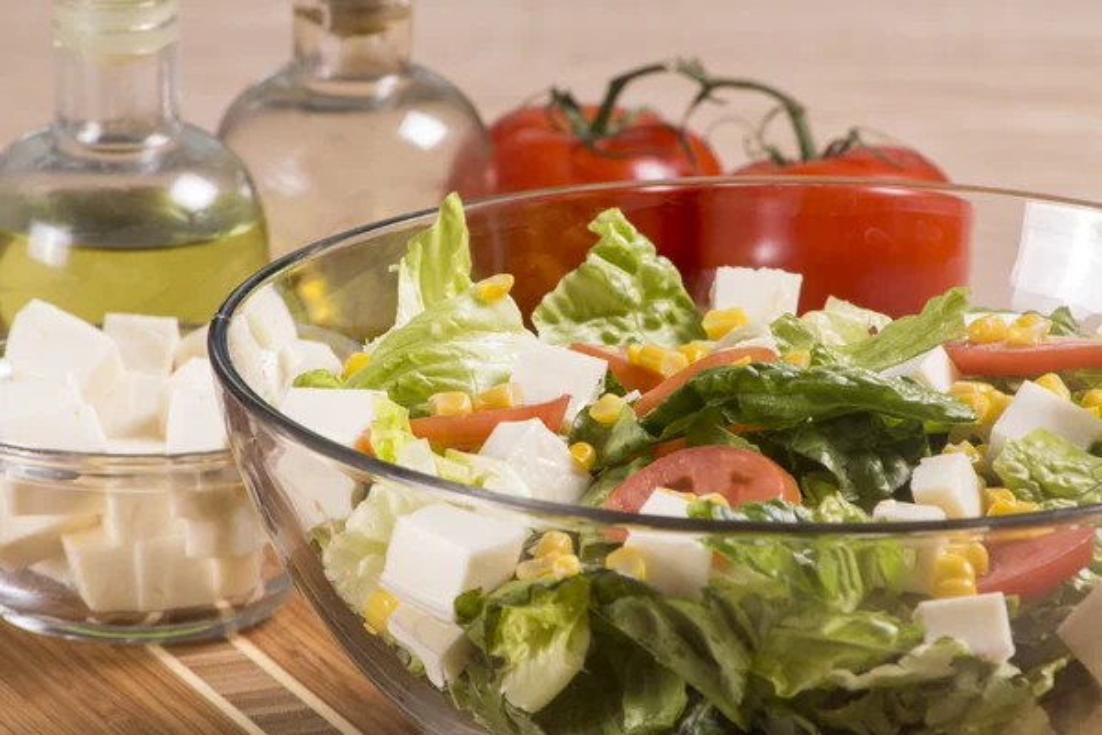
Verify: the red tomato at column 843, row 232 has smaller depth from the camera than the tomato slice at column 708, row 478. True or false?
False.
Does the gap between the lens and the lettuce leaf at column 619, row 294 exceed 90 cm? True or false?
False.
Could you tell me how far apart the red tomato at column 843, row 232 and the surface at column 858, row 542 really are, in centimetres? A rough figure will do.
Best guess: 23 cm.
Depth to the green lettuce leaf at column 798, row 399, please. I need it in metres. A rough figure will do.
The camera is 0.56 m from the green lettuce leaf at column 798, row 399.
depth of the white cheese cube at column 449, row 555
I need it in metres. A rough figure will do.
Approximately 0.51 m.
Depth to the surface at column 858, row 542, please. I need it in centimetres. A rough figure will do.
I'd estimate 48 cm.
